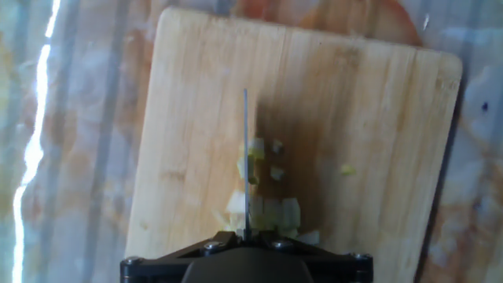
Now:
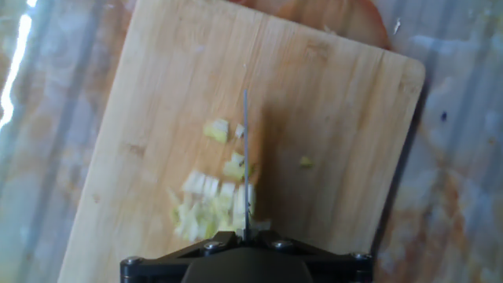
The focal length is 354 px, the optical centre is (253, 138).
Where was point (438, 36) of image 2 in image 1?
[471, 26]
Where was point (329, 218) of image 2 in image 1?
[376, 223]
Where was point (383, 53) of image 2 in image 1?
[416, 51]
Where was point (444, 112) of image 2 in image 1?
[485, 103]
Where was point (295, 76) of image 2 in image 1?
[326, 85]
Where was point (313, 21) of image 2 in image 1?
[337, 24]
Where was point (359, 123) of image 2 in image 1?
[398, 125]
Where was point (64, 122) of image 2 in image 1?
[102, 157]
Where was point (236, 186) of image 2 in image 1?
[280, 201]
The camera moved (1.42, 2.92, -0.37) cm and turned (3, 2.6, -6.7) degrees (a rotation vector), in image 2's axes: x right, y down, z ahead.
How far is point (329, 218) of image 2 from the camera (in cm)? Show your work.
Same point in image 1: (376, 223)
Lens distortion: small
Corrected for the turn = (376, 223) rotated by (-3, -2.6, 6.7) degrees = (348, 254)
Disparity in y = 254 − 218 = 36 px
Pixels from centre = 254 − 138 = 116 px
Depth = (focal length × move down − pixels from centre × move ahead) / disparity = (354 × 2.92 − 116 × (-0.37)) / 36 = (1033.68 − (-42.92)) / 36 = 1076.6 / 36 = 29.9 cm
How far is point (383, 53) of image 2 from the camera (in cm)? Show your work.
Same point in image 1: (416, 51)
Lens distortion: small
Corrected for the turn = (416, 51) rotated by (-3, -2.6, 6.7) degrees = (403, 90)
Disparity in y = 90 − 53 = 37 px
Pixels from centre = 90 − 138 = -48 px
Depth = (focal length × move down − pixels from centre × move ahead) / disparity = (354 × 2.92 − (-48) × (-0.37)) / 37 = (1033.68 − 17.76) / 37 = 1015.92 / 37 = 27.5 cm
